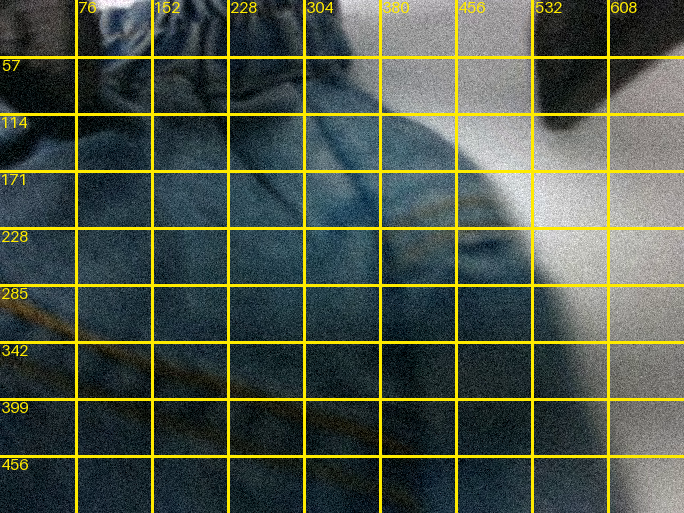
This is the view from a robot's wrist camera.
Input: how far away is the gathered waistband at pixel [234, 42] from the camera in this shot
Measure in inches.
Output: 5.2
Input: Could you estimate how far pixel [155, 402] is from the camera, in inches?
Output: 2.8
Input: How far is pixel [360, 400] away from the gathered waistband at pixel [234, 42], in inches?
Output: 3.3
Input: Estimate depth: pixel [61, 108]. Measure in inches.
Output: 4.1
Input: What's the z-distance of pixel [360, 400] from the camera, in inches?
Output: 3.0
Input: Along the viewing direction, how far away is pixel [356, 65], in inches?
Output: 5.9
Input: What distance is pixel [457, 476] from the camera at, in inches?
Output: 2.8
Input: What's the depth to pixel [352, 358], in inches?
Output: 3.2
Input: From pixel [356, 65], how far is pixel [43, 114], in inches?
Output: 2.8
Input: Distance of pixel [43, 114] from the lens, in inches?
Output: 4.1
